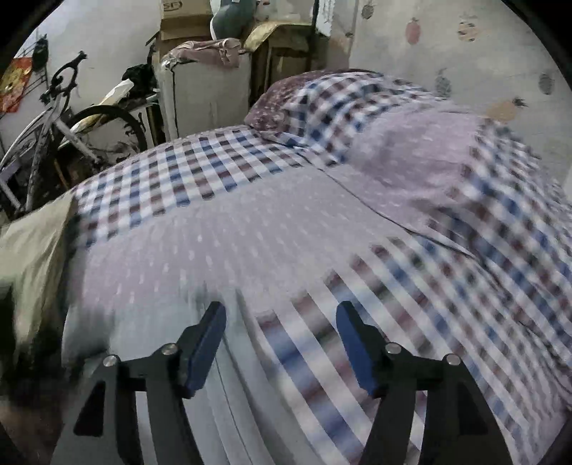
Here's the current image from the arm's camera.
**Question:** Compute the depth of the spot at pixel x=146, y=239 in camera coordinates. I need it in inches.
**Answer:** 10.8 inches.

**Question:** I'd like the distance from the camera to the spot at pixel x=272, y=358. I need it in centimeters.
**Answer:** 18.8 centimeters.

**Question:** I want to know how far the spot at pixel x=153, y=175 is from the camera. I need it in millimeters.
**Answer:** 370 millimeters.

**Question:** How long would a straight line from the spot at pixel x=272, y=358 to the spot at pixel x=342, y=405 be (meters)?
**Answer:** 0.081 meters.

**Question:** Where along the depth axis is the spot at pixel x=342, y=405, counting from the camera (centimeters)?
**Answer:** 16.0 centimeters.

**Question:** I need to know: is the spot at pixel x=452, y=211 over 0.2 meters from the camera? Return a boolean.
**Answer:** True

